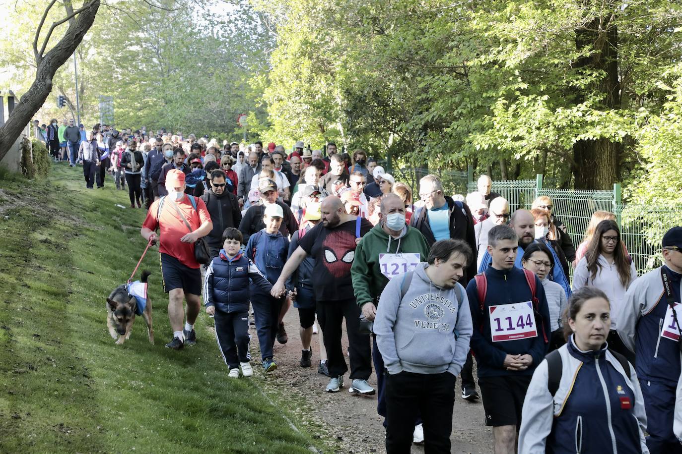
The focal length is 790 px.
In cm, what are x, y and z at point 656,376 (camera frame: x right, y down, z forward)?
(219, 104, 551)

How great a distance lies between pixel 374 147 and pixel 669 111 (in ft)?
38.7

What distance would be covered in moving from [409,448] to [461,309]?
105 cm

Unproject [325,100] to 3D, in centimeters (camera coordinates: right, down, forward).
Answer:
(-54, -452, 2830)

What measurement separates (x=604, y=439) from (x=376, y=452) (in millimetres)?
3333

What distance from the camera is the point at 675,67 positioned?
16.1m

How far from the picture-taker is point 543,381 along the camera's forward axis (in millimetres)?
4031

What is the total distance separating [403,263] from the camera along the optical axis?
671 cm

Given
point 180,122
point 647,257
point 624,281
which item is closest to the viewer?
point 624,281

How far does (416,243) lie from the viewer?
22.3 ft

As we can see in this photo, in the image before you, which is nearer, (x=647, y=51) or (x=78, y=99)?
(x=647, y=51)

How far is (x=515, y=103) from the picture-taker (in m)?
17.9

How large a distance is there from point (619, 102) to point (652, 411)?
15201 mm

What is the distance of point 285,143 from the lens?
33.1m

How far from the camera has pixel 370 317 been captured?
6336mm

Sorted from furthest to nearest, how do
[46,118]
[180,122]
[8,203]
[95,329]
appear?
[46,118]
[180,122]
[8,203]
[95,329]

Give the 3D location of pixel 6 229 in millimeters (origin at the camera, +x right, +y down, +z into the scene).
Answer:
(-5632, 38, 13359)

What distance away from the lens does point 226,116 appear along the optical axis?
47875 millimetres

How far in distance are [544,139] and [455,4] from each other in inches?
200

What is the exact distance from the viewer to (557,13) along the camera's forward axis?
1647cm

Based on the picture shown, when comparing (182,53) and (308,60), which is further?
(182,53)

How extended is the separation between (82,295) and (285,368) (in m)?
3.23

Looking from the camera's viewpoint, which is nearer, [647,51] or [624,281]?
[624,281]
